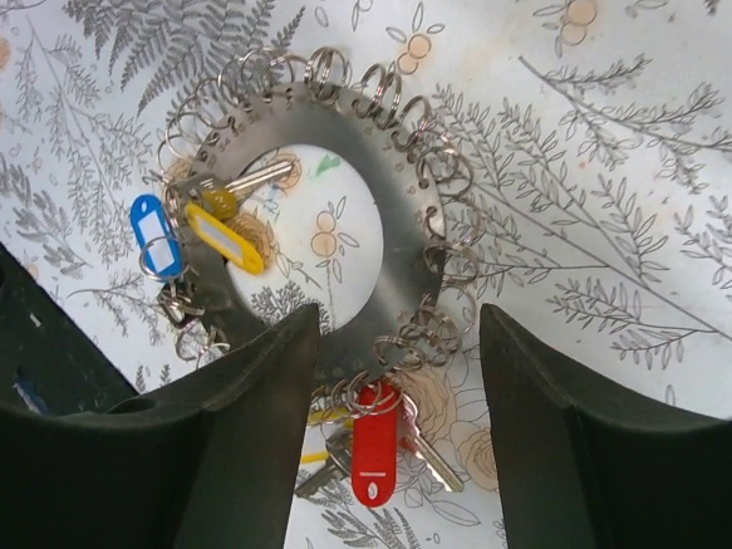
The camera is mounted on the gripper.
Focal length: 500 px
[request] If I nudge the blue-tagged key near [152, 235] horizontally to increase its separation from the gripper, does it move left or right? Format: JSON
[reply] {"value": "left"}
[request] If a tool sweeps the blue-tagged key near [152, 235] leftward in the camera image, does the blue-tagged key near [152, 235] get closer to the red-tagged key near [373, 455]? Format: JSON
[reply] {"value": "no"}
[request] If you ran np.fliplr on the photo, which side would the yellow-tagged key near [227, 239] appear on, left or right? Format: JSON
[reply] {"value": "right"}
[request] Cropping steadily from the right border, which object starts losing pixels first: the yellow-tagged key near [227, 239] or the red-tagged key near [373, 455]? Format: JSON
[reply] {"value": "the red-tagged key"}
